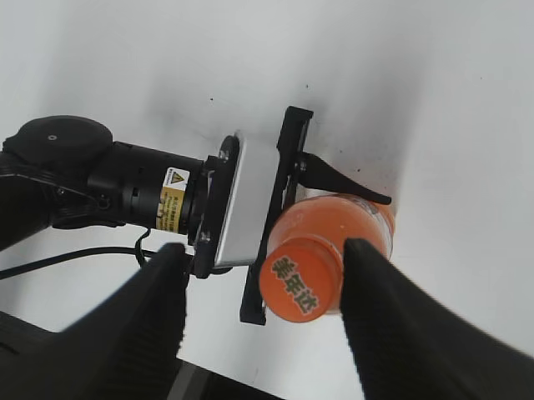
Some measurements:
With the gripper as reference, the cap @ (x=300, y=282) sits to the right.
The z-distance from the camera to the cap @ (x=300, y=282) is 150 millimetres.
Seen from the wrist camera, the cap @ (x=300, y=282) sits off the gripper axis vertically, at 21 millimetres down.
